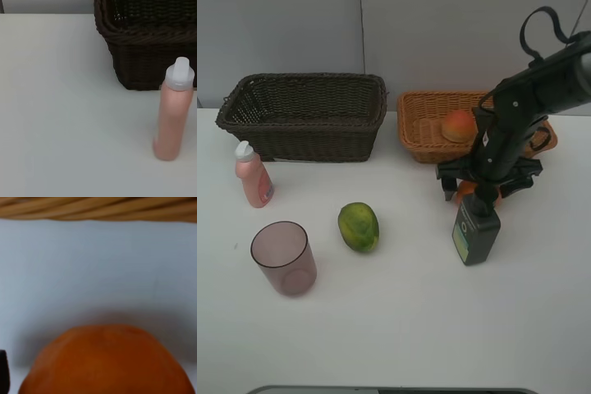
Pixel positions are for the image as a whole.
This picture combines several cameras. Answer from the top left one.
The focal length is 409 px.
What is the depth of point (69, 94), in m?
0.539
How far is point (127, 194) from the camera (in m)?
0.436
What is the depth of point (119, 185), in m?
0.444
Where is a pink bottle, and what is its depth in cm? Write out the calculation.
Location: (174, 115)
Endpoints: (159, 106), (188, 110)
Apparent size = √((188 − 159)² + (110 − 106)²) = 29 px
True size ≈ 2.9 cm
Distance = focal length × true size ÷ apparent size = 409 × 2.9 ÷ 29 = 40.9 cm
